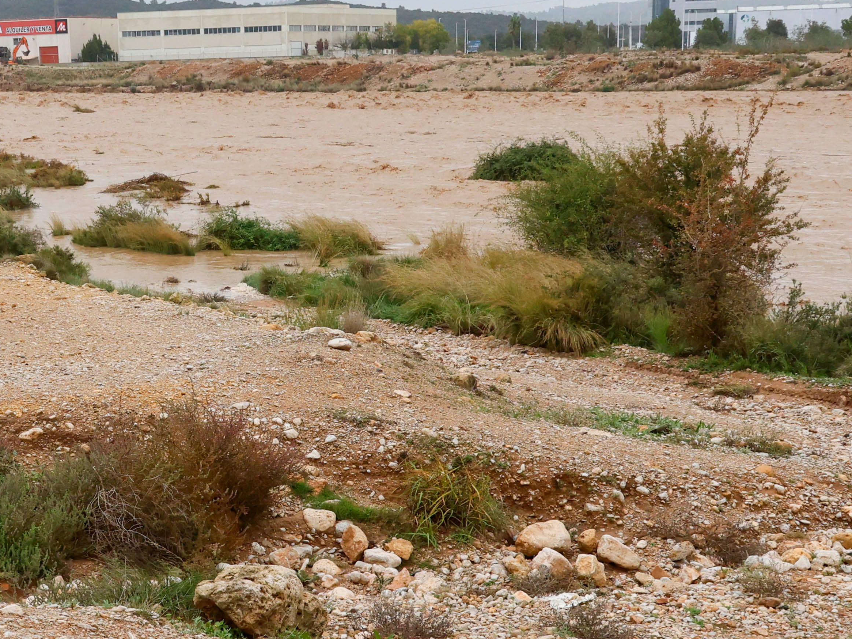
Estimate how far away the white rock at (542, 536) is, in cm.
769.5
